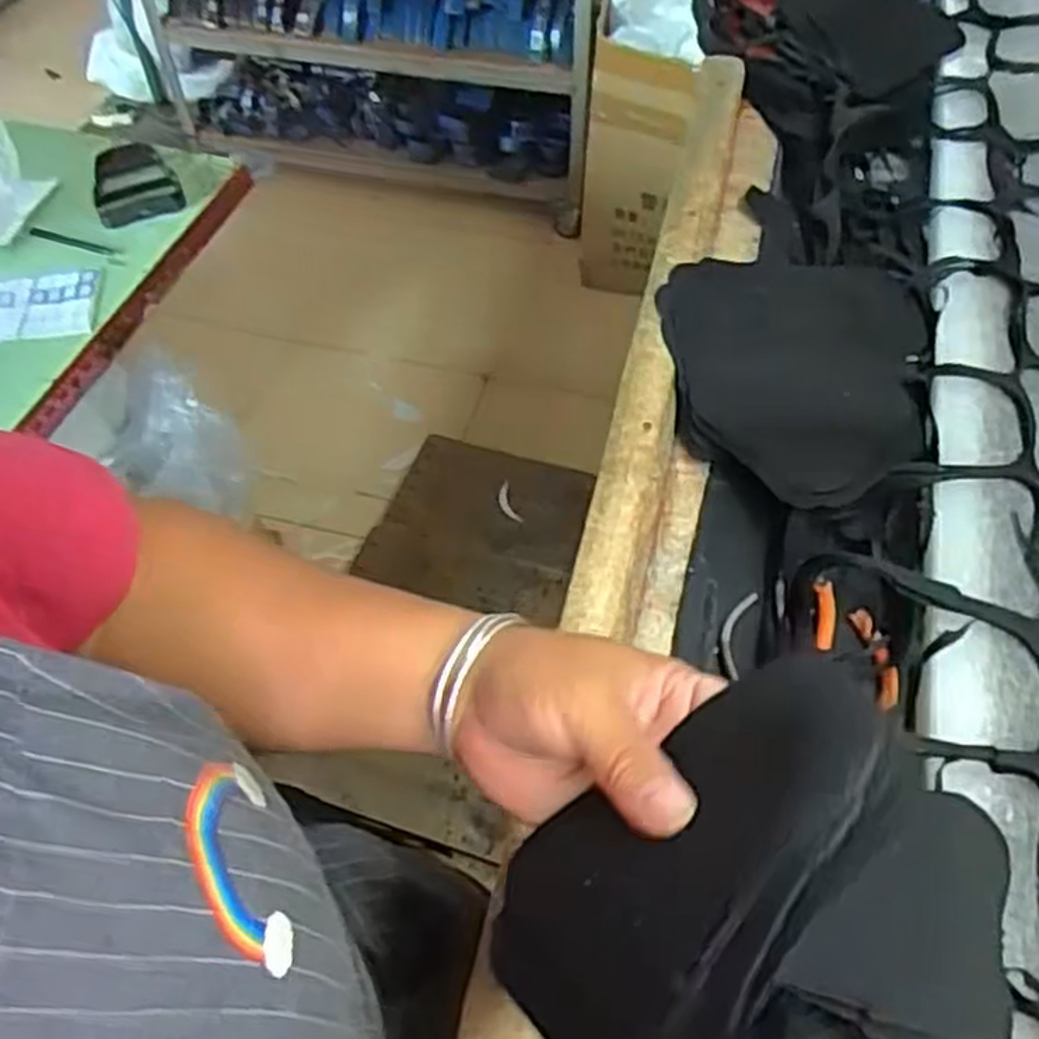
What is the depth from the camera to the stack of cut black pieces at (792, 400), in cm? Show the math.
Edges: (661, 333), (928, 333)
Actual span across the view ≈ 18.9 cm
Apparent span = 928 - 661 = 267 px
Focal length ≈ 930 px
Depth = focal length * actual span / apparent span = 930 * 18.9 / 267 = 65.8 cm
